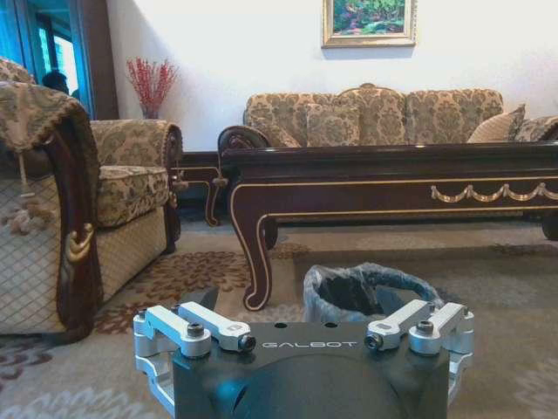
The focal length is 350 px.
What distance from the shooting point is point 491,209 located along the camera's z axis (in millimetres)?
1041

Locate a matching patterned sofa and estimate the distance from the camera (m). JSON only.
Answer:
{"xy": [375, 118], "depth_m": 2.721}

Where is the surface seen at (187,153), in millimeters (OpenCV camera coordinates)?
(-621, -406, 2283)

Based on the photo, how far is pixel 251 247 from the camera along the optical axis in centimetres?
107.8

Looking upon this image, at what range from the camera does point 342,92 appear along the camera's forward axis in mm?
2831

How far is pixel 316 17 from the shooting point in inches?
113.16

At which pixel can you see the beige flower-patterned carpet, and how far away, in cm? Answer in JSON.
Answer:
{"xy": [418, 249], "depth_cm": 172.7}

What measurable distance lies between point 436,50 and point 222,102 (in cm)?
188.9

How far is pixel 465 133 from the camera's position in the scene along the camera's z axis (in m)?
2.679

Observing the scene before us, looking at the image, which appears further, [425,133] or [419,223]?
[425,133]

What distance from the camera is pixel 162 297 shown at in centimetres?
123.3

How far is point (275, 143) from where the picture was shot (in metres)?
2.201

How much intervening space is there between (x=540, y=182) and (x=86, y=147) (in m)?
1.316

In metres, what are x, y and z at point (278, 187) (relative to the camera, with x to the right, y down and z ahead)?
(-0.006, -0.081, 1.037)

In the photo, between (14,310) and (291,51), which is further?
(291,51)

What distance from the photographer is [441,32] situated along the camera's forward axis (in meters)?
2.891

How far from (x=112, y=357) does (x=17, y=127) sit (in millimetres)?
584

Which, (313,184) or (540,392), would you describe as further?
(313,184)

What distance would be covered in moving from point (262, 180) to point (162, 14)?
2595 millimetres
